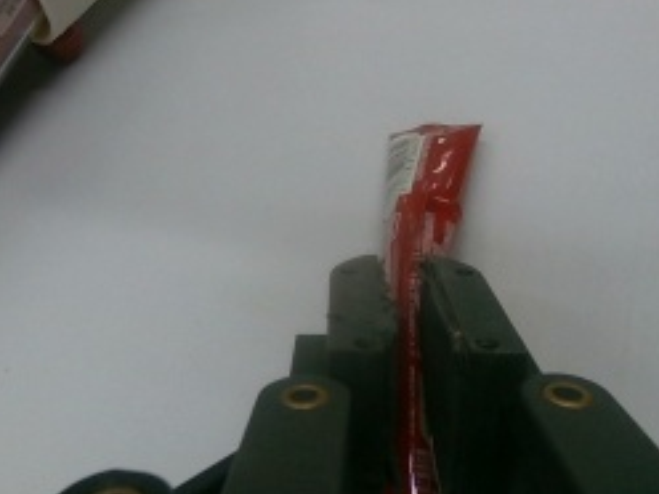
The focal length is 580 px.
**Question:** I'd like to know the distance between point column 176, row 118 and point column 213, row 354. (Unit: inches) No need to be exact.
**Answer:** About 4 in apart.

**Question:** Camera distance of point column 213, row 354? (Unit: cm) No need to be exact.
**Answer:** Its depth is about 14 cm.

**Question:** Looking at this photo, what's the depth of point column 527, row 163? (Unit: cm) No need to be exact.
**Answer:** Point column 527, row 163 sits about 17 cm away.

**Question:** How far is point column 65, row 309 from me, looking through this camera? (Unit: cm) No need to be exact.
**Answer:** About 15 cm.

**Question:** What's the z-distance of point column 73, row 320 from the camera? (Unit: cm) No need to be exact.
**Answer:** About 15 cm from the camera.

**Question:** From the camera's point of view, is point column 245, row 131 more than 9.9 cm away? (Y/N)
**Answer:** Y

